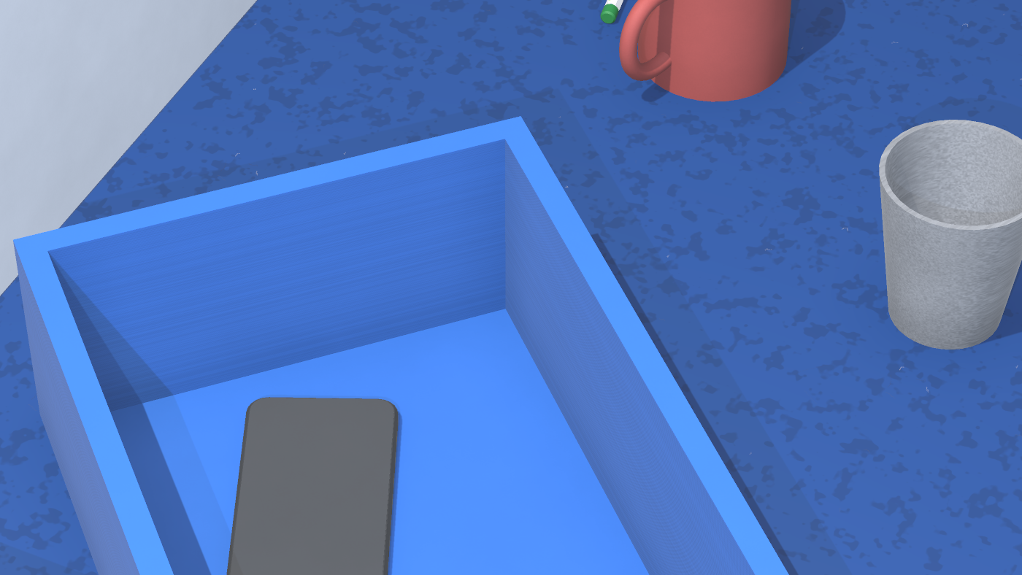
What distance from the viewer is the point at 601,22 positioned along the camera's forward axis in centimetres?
176.7

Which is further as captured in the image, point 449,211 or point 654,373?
point 449,211

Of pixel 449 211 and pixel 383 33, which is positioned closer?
pixel 449 211

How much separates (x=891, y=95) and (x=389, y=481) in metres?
0.41

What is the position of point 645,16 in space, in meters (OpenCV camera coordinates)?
(0.074, -0.148, 1.662)

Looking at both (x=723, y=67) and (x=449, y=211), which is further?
(x=723, y=67)

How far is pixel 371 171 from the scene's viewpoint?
1490 mm

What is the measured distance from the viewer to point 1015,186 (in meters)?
1.55

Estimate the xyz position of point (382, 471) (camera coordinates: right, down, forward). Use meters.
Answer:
(-0.063, 0.091, 1.492)

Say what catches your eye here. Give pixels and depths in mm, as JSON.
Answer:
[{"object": "mug", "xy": [707, 46], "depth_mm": 1688}]

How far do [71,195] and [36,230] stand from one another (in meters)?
0.04

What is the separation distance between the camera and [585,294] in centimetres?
144.0

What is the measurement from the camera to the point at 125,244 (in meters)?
1.46

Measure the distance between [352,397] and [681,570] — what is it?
0.22m

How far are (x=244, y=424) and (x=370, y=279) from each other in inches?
3.81

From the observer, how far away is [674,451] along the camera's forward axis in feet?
4.48

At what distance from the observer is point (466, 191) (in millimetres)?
1522

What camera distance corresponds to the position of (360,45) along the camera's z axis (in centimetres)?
175.2
